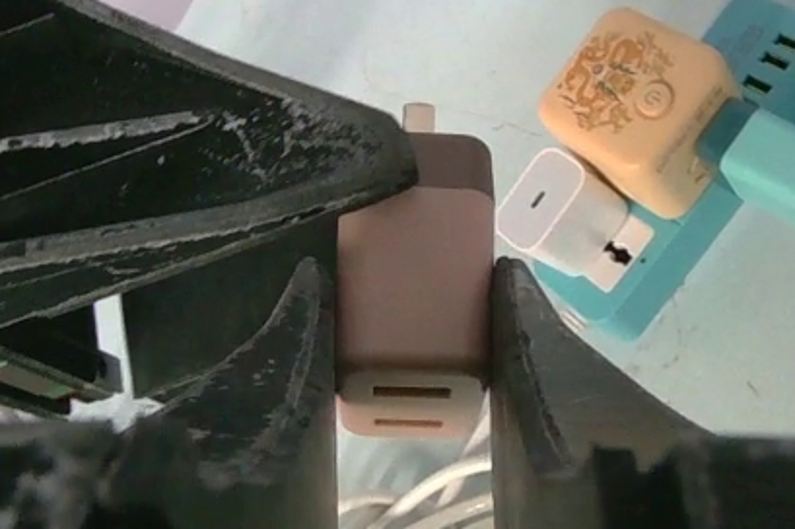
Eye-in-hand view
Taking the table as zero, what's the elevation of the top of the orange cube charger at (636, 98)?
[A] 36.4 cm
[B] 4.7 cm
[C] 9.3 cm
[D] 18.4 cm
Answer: [C]
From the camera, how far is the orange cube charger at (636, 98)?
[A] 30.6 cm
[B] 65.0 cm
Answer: [A]
